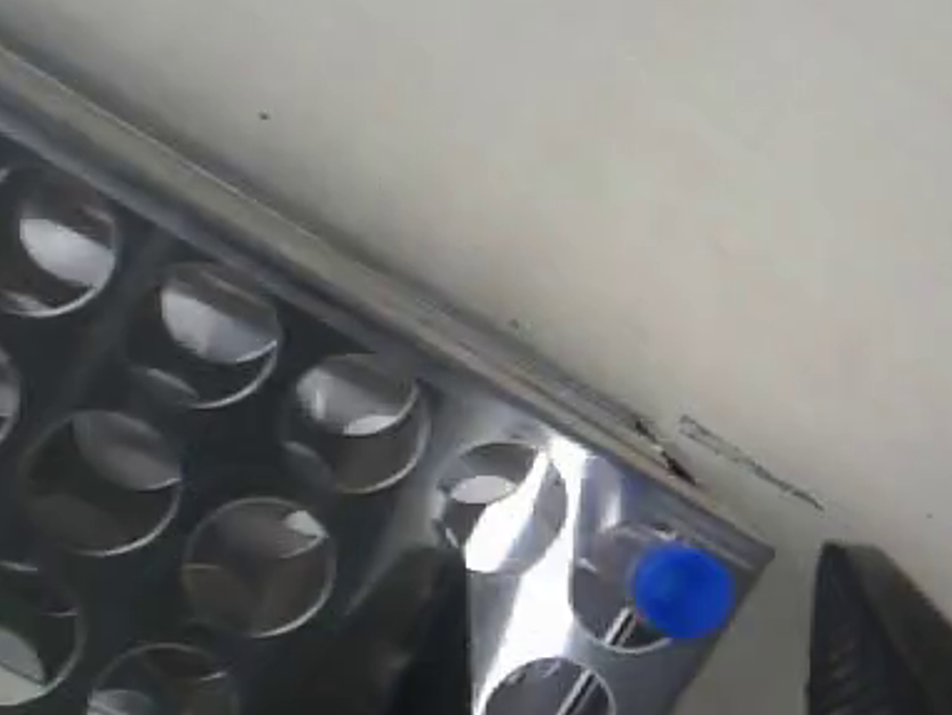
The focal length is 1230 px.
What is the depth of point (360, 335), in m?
0.183
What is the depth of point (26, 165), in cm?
17.3
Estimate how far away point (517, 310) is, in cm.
27.8
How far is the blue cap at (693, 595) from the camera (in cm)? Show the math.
Physical size ~ 1.4 cm
Endpoints: (635, 576), (732, 608)
Size in pixels = sqrt((732 - 635)**2 + (608 - 576)**2) = 102 px
Distance from the camera = focal length * physical size / size in pixels = 1230 * 1.4 / 102 = 16.9 cm
